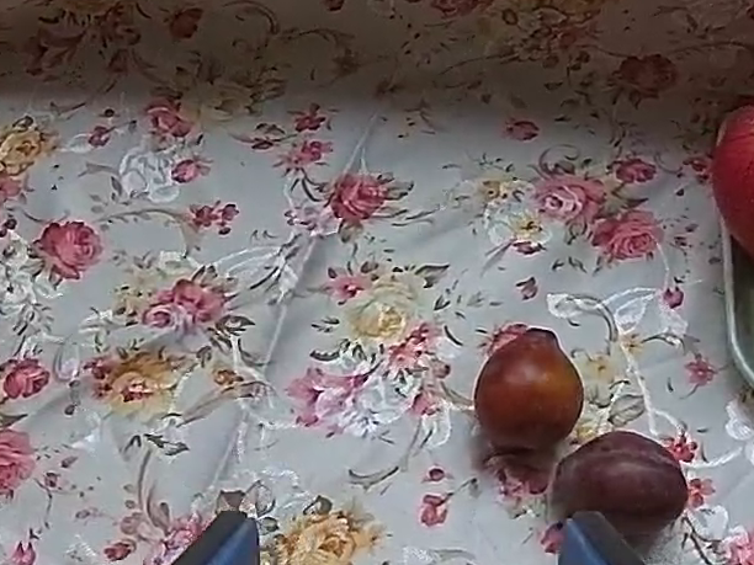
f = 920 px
**Question:** How far is the floral cloth from where the picture was taken (cm)? Format: JSON
**Answer:** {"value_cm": 32.3}

**Question:** Work out whether the purple plum seen at 621,484 or the green plate is the more distant one. Format: JSON
**Answer:** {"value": "green plate"}

**Question:** Estimate the camera's range to the reddish-brown plum seen at 529,392. (in cm) Format: JSON
**Answer:** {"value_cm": 28.8}

**Question:** width of the reddish-brown plum seen at 529,392 (cm)? Format: JSON
**Answer:** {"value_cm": 3.6}

